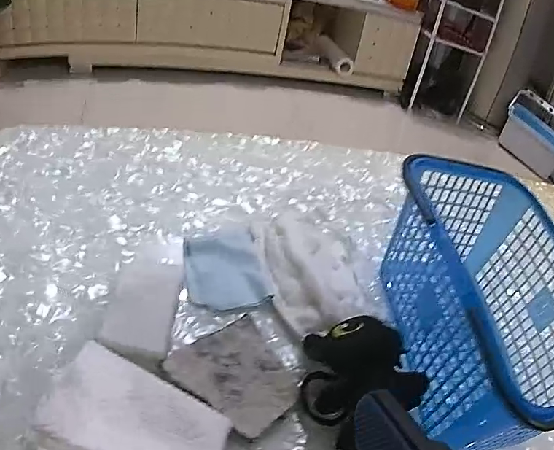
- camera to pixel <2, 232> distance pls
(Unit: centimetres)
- 39.3 cm.
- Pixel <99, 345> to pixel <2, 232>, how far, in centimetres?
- 19.3 cm.
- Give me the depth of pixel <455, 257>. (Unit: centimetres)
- 31.9 cm.
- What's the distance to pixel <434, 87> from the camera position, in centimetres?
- 195.7 cm.
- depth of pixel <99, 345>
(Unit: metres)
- 0.303 m.
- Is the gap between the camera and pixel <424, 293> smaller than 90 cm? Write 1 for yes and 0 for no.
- 1
